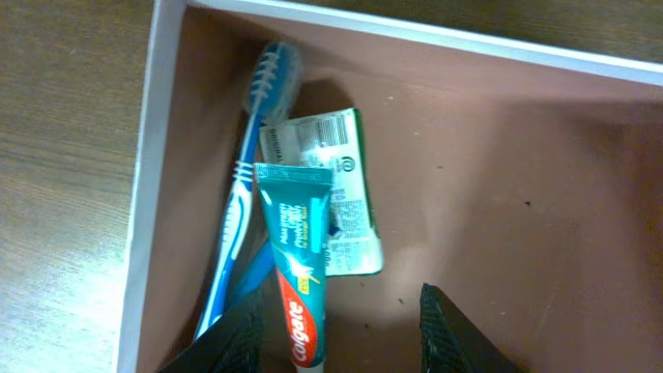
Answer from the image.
Query: How much further away from here is pixel (58, 91) than pixel (563, 210)?
Result: 6.0cm
Query: Work out how far pixel (26, 318) is from the camera's viewpoint.
Result: 27.2cm
Query: What's the camera depth reading for pixel (490, 19)?
Result: 17.3cm
Query: Say the depth of pixel (510, 125).
Result: 17.6cm
Query: Can you tell me which is farther away, pixel (176, 147) or pixel (55, 248)?
Result: pixel (55, 248)
Query: Distance of pixel (26, 318) relative to pixel (176, 147)?
Result: 26.1cm
Query: Distance of pixel (490, 19) relative to pixel (510, 125)?
Result: 5.6cm
